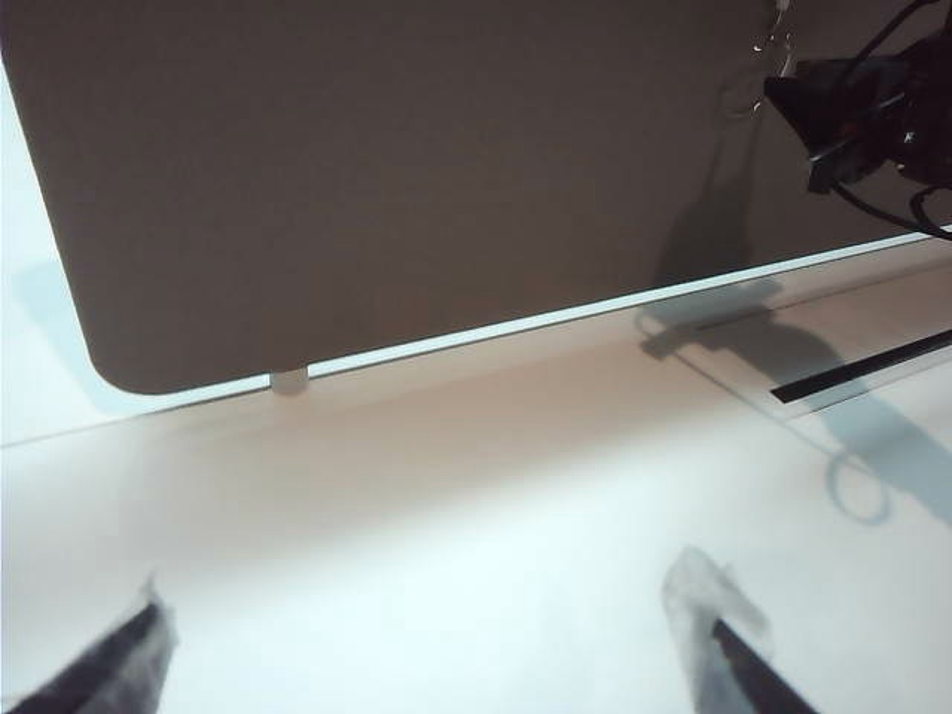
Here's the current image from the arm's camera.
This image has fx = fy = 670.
The Euclidean distance from the gripper fingertips to the earring located at 744,92 is 44.3 cm.
